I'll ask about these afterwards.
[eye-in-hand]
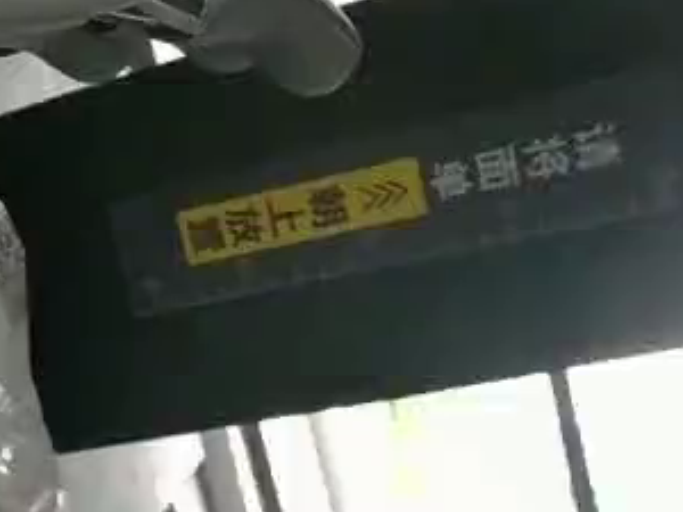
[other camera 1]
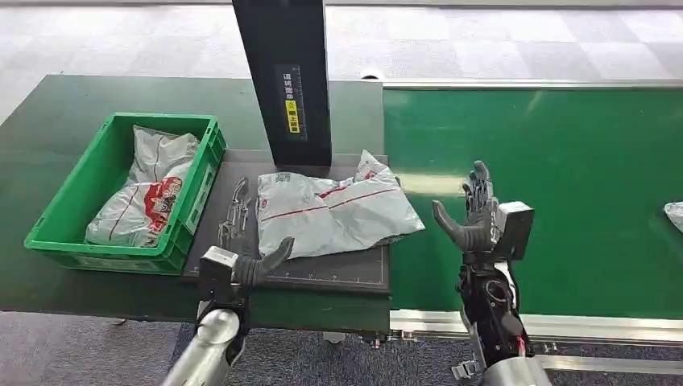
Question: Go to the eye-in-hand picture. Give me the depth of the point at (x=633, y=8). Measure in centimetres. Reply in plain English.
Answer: From where the picture was taken, the point at (x=633, y=8) is about 37.4 centimeters away.

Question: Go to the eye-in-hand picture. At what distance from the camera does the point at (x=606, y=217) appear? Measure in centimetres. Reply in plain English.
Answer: The distance between the lens and the point at (x=606, y=217) is 38.8 centimeters.

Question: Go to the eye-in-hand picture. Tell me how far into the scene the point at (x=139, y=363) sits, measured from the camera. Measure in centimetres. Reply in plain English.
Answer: The photo places the point at (x=139, y=363) at a depth of 42.6 centimeters.

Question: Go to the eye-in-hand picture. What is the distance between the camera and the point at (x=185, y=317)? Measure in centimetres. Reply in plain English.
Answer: The point at (x=185, y=317) appears at a camera distance of 41.9 centimeters.

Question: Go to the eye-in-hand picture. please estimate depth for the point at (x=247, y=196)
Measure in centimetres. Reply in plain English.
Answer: The depth of the point at (x=247, y=196) is 40.5 centimeters.

